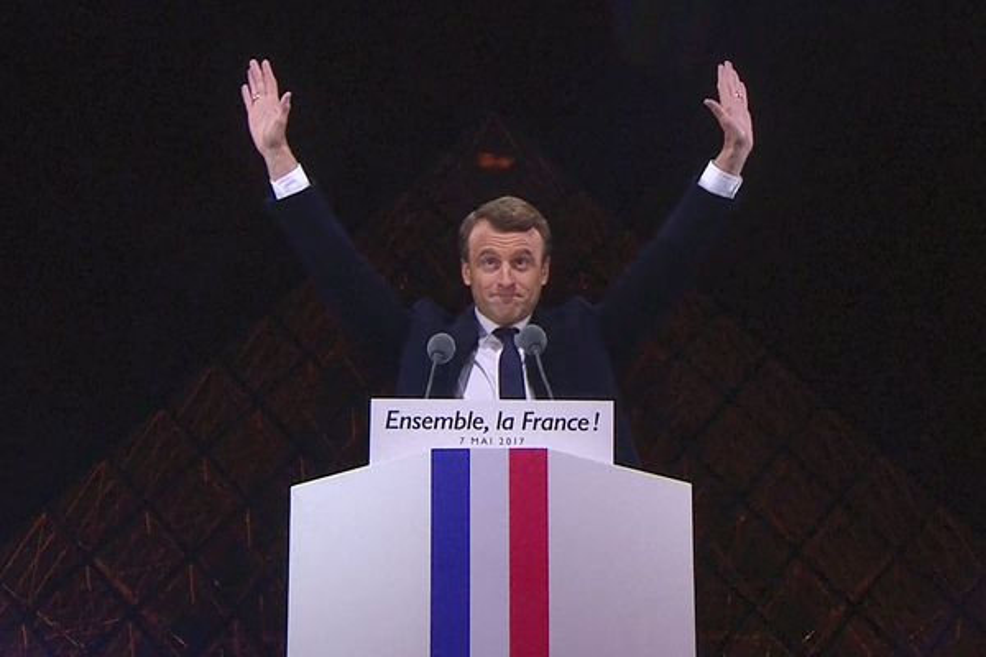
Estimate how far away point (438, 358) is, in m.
4.961
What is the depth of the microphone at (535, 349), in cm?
514.1
